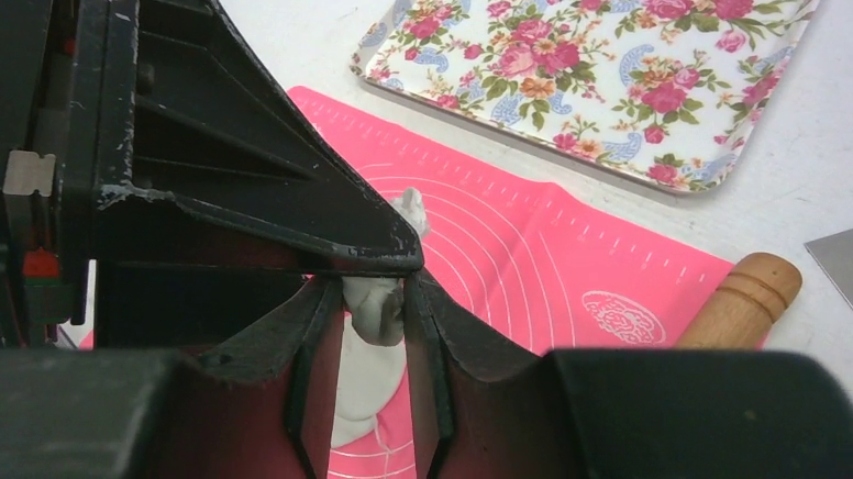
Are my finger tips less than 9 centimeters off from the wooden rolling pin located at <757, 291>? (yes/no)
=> No
